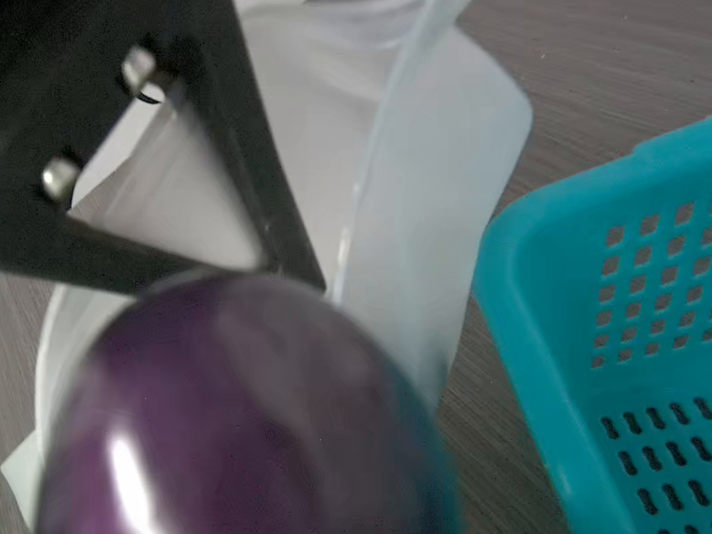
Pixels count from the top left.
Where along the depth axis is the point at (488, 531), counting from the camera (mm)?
Roughly 212 mm
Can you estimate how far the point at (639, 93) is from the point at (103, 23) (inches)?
Roughly 13.9 in
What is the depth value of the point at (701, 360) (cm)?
Roughly 23.1 cm
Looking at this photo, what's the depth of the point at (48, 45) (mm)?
Roughly 60 mm
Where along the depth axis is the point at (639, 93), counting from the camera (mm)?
Roughly 340 mm
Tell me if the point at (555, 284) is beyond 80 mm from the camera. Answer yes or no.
Yes
